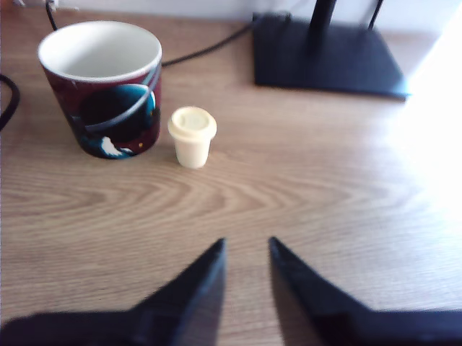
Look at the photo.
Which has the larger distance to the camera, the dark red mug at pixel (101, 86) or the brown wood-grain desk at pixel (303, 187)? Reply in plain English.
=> Comparing the dark red mug at pixel (101, 86) with the brown wood-grain desk at pixel (303, 187), the object at greater depth is the brown wood-grain desk.
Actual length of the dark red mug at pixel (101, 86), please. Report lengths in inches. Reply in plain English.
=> At full length, the dark red mug at pixel (101, 86) measures close to 4.2 in.
